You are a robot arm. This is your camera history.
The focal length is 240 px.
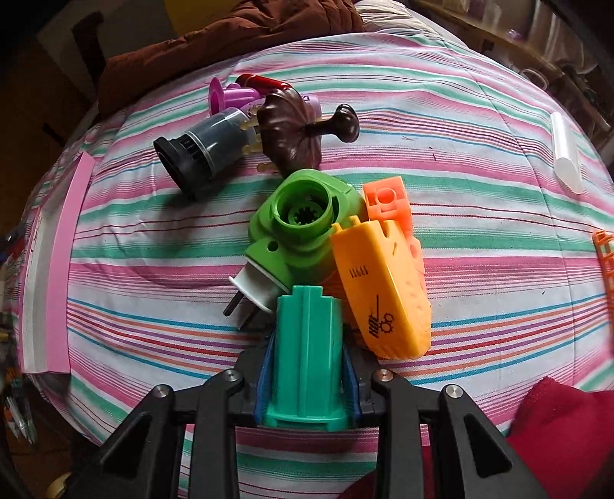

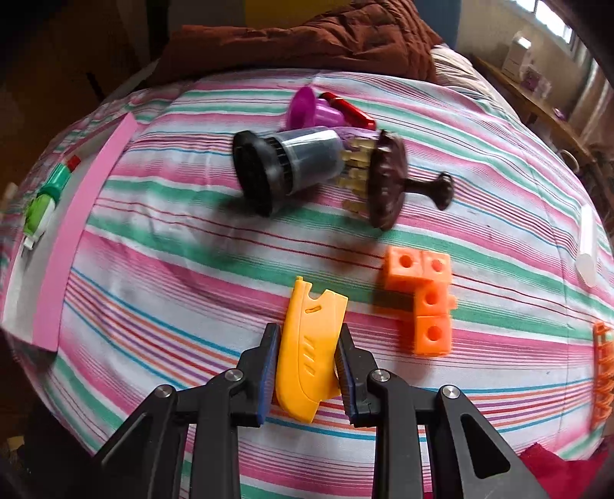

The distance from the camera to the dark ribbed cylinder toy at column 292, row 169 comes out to 140 mm.
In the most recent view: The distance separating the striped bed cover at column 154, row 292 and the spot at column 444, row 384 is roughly 206 mm.
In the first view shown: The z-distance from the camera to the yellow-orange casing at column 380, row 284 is 86 mm.
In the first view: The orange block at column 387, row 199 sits 98 mm from the camera.
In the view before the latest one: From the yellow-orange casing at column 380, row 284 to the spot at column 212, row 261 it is 105 mm.
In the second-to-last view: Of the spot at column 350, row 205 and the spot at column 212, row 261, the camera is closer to the spot at column 350, row 205.
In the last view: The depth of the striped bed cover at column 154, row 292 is 143 mm.
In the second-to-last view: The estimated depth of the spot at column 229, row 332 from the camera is 127 mm.
